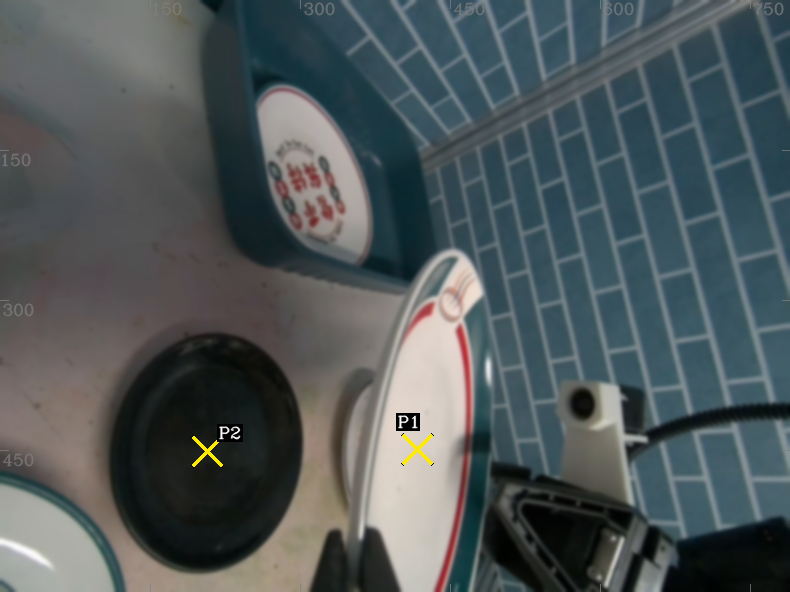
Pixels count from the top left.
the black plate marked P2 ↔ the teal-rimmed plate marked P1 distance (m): 0.165
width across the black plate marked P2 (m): 0.145
